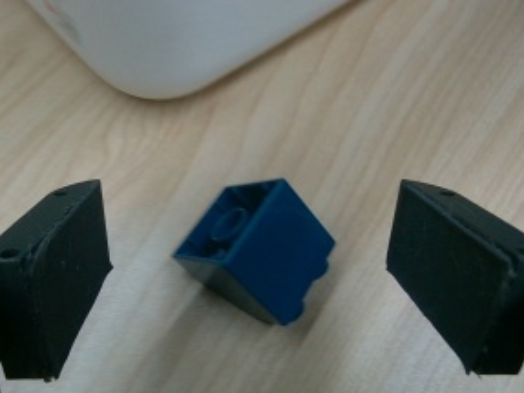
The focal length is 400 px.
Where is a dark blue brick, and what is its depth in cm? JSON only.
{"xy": [260, 247], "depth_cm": 10.7}
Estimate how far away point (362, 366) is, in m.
0.117
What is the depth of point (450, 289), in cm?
8.3
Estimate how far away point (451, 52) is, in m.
0.175
